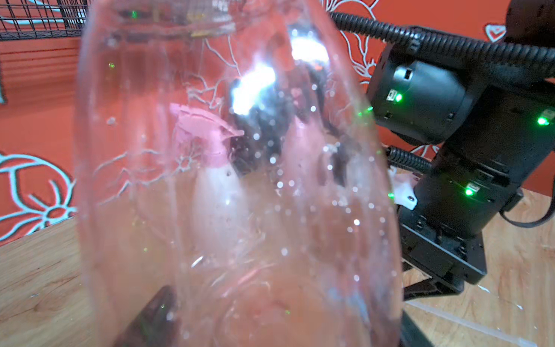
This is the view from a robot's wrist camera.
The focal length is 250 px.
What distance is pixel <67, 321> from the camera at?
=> 0.286 meters
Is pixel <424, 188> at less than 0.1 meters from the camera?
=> no
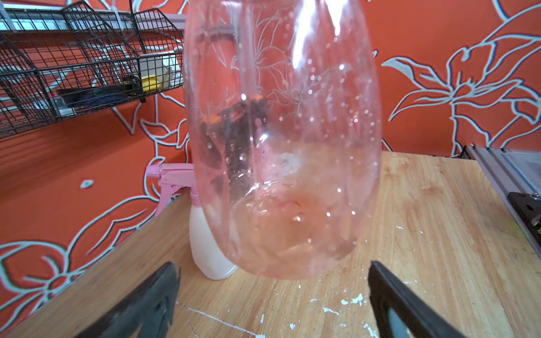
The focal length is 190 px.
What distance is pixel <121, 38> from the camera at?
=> 0.363 meters
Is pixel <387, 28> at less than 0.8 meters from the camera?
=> yes
